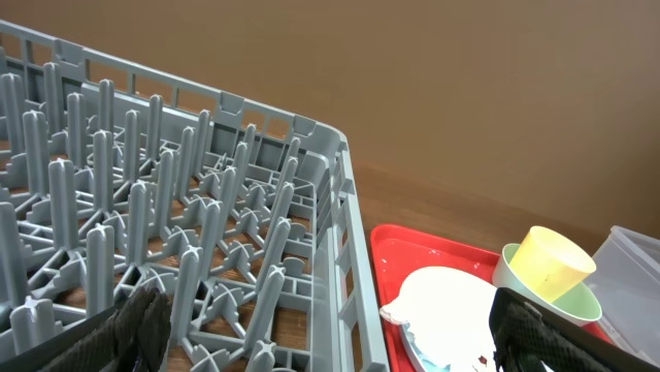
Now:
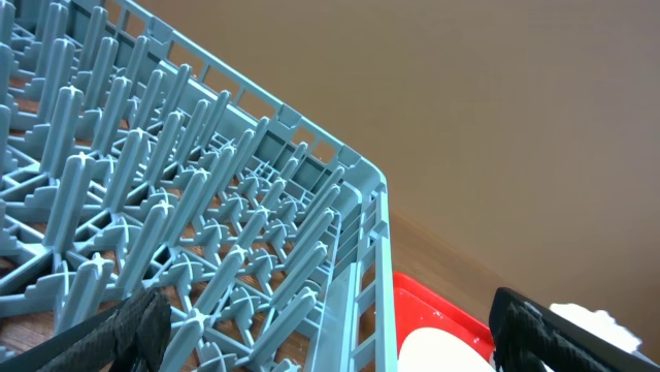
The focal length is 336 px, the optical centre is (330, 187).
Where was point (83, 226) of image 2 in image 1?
[38, 272]
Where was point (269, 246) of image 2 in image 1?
[246, 236]
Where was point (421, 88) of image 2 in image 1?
[360, 35]
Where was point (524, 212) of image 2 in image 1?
[497, 130]
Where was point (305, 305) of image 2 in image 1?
[276, 282]
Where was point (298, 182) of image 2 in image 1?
[262, 165]
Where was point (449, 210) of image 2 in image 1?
[424, 149]
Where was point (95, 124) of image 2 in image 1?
[26, 168]
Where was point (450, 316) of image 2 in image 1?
[446, 251]
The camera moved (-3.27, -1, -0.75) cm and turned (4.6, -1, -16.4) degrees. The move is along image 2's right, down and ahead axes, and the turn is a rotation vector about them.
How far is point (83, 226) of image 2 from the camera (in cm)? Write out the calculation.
Same point in image 1: (38, 272)
Lens distortion: small
Without the rotation = (38, 272) rotated by (-4.6, 1, 16.4) degrees = (28, 213)
Disparity in x = 28 - 83 = -55 px
Pixels from centre = 28 - 330 = -302 px
Depth = (focal length * move right - pixels from centre * move ahead) / disparity = (336 * (-3.27) - (-302) * (-0.75)) / (-55) = (-1098.72 - 226.5) / (-55) = -1325.22 / (-55) = 24.1 cm
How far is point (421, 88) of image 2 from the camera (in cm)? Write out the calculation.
Same point in image 1: (360, 35)
Lens distortion: small
Without the rotation = (360, 35) rotated by (-4.6, 1, 16.4) degrees = (402, 81)
Disparity in x = 402 - 421 = -19 px
Pixels from centre = 402 - 330 = 72 px
Depth = (focal length * move right - pixels from centre * move ahead) / disparity = (336 * (-3.27) - 72 * (-0.75)) / (-19) = (-1098.72 - (-54)) / (-19) = -1044.72 / (-19) = 55.0 cm
